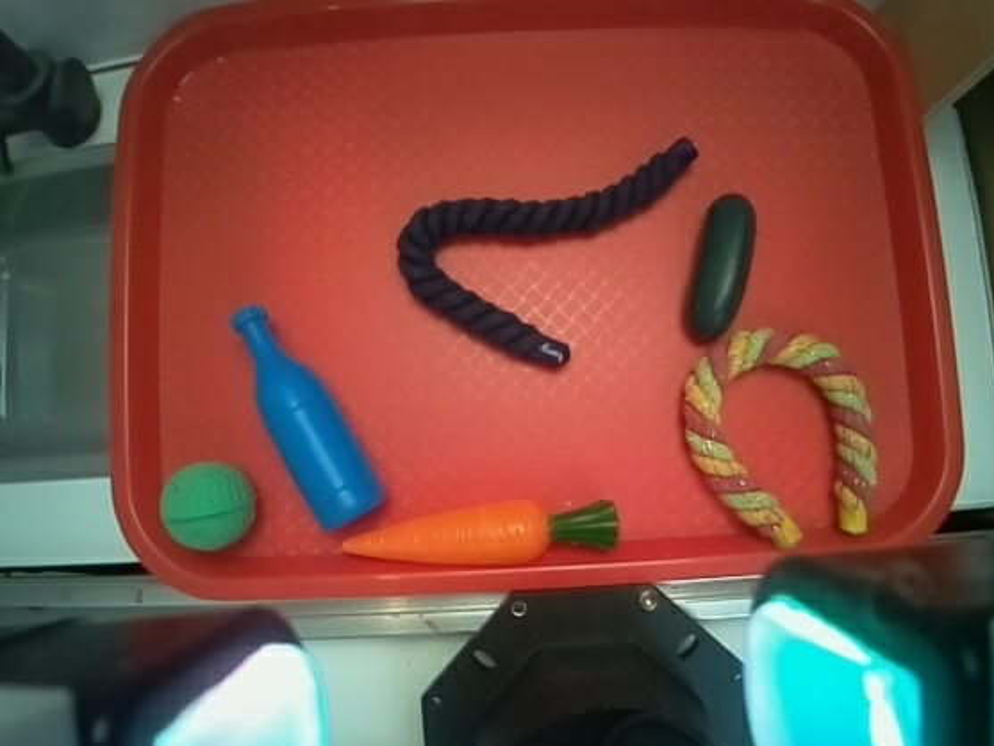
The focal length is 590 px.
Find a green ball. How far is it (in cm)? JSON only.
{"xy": [207, 505], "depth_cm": 25.0}
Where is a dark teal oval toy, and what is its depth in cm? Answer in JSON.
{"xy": [723, 265], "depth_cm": 25.4}
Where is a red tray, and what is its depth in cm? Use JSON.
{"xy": [536, 107], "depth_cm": 27.4}
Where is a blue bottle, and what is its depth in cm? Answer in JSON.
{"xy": [309, 423], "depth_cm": 24.9}
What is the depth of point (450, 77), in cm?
27.5
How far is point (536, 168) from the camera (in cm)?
27.3
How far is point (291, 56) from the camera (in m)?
0.274
